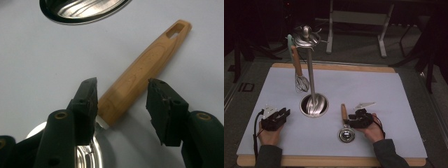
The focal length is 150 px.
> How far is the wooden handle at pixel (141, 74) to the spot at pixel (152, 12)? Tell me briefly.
Looks like 3.5 inches.
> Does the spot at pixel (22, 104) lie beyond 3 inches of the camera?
yes
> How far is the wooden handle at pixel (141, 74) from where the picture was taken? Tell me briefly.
Maybe 4.8 inches.
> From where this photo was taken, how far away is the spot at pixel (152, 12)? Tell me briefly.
Roughly 6.7 inches from the viewpoint.
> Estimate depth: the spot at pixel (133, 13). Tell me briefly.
6.9 inches from the camera.
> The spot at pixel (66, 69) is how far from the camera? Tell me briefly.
Depth: 6.3 inches.
